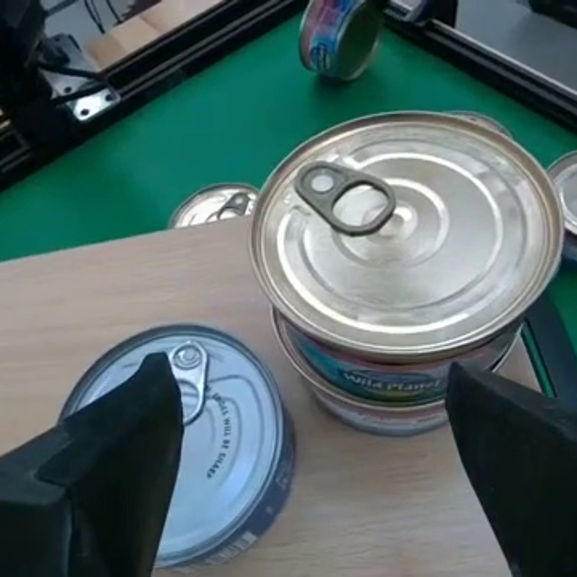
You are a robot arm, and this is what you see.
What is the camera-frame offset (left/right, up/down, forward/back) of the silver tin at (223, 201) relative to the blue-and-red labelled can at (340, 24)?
left 10.6 centimetres, then down 16.6 centimetres, then back 1.6 centimetres
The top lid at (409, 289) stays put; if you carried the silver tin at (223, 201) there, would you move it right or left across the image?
right
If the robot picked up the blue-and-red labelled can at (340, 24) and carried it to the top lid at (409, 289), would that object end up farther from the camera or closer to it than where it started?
closer
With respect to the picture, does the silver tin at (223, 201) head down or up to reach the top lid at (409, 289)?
down
